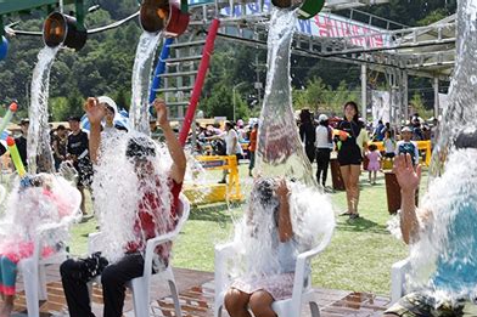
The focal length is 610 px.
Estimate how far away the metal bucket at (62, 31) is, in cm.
457.0
